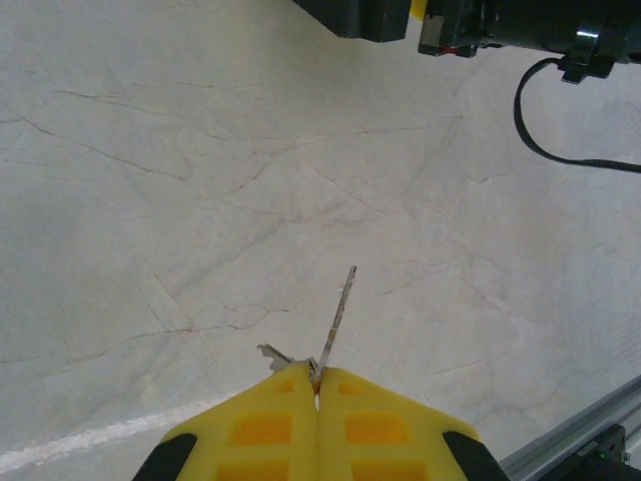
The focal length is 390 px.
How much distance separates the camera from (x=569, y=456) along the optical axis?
1.335 feet

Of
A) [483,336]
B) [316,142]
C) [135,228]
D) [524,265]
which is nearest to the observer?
[135,228]

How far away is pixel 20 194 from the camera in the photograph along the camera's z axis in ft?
0.457

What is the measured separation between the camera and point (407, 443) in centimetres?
6.2

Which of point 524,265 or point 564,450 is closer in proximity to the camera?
point 524,265

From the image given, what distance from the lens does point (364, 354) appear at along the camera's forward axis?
23.7 cm

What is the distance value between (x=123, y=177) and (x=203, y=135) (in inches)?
1.57

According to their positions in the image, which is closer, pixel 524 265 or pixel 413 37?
pixel 413 37

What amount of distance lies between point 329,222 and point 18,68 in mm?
148

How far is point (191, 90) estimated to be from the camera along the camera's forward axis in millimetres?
173

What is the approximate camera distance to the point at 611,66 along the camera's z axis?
0.457 ft

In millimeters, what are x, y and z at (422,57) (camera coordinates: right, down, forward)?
(72, -123, 261)

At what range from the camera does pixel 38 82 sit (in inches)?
5.57

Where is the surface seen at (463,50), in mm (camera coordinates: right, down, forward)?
(58, -74, 152)

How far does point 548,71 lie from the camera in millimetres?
363

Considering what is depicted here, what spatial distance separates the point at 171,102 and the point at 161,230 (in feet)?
0.182

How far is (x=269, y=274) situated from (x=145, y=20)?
12.4 centimetres

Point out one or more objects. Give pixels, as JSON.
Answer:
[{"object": "key", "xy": [337, 318]}]
